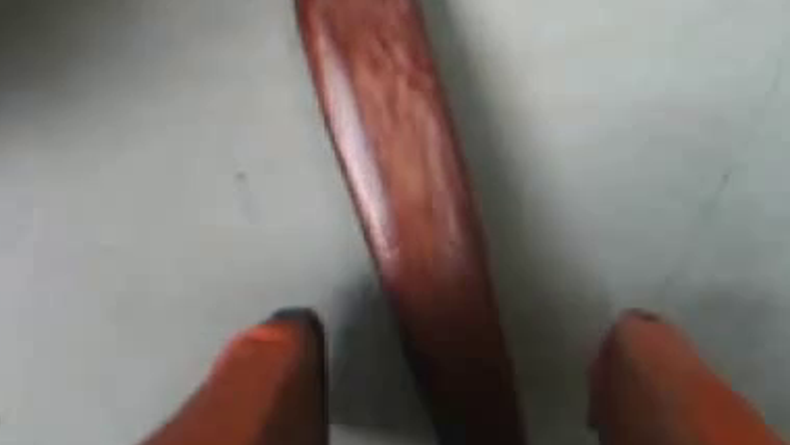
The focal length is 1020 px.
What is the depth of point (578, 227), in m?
0.127
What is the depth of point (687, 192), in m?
0.128
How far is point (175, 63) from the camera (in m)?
0.121
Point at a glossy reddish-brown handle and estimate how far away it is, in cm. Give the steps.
Position in the image: (362, 28)
Opposite edges: (392, 299), (487, 272)
Size in the image = √((487 − 392)² + (299 − 272)²) = 99 px
Actual size ≈ 1.1 cm
Distance from the camera = focal length × actual size ÷ size in the image = 1020 × 1.1 ÷ 99 = 11.3 cm
